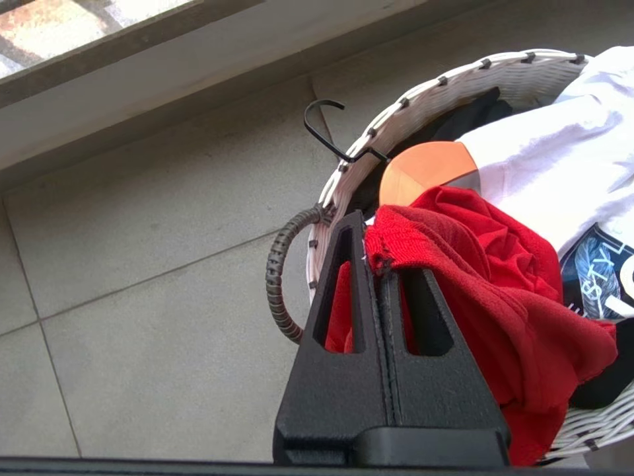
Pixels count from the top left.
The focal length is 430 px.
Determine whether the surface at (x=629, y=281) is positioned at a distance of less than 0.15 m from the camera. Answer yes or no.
no
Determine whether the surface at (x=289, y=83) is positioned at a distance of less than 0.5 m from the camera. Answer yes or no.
no
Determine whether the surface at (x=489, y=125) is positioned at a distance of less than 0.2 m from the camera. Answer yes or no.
no
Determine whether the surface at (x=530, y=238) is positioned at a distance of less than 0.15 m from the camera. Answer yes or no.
no
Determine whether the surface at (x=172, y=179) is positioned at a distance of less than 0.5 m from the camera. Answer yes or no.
no
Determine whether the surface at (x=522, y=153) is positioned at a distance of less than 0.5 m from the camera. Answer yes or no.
yes
